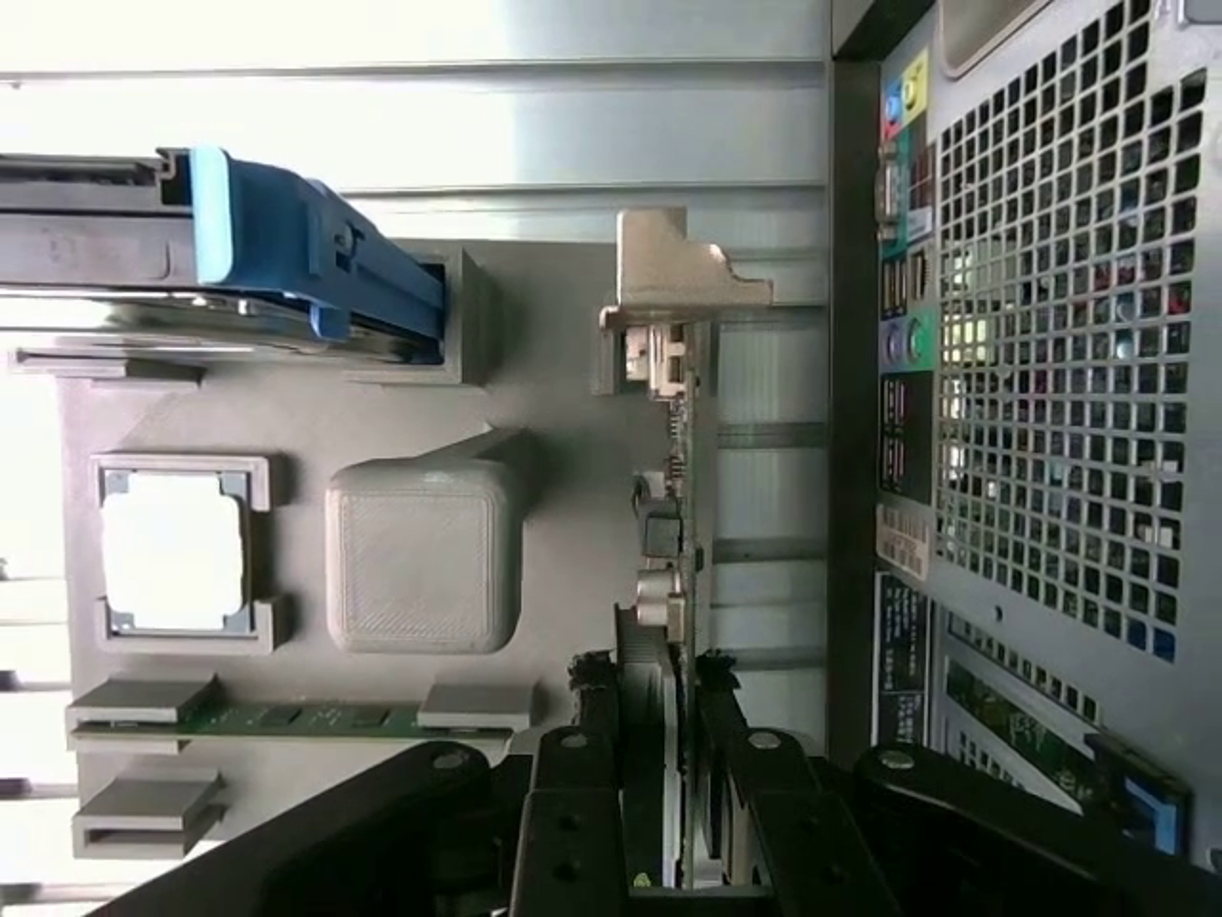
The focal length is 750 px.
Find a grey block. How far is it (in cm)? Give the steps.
Pixel: (451, 705)
Endpoints: (421, 707), (533, 707)
Size in pixels = 533 - 421 = 112 px
Real size ≈ 3.6 cm
Depth = focal length · real size / size in pixels = 750 · 3.6 / 112 = 24.1 cm
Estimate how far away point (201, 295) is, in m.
0.101
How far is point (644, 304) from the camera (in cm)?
12.7
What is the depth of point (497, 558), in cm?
11.4
